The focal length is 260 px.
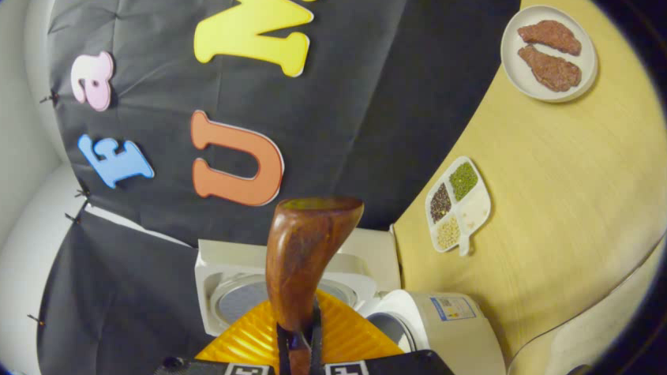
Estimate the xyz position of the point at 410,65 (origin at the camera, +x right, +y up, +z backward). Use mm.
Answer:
(171, 287, -462)

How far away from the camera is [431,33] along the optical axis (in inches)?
15.88

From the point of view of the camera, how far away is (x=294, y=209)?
79 mm

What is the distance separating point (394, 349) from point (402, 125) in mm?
549

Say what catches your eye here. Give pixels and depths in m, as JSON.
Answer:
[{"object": "wooden spoon", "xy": [302, 262], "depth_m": 0.081}]

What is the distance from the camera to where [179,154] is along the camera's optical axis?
62.5cm

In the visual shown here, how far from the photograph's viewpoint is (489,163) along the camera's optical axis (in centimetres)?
39.5

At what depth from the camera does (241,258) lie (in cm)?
19.5

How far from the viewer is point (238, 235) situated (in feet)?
2.62

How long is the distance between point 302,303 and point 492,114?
497mm

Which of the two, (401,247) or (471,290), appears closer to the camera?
(471,290)

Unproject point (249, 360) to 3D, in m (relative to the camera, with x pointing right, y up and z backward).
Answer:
(-0.026, -0.070, -0.067)

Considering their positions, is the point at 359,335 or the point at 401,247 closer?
the point at 359,335

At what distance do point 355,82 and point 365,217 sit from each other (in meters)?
0.41

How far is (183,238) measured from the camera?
2.681 ft

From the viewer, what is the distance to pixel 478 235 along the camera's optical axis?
0.38 meters

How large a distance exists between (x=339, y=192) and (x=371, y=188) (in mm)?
84

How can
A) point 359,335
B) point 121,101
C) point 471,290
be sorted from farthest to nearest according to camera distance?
point 121,101 > point 471,290 > point 359,335
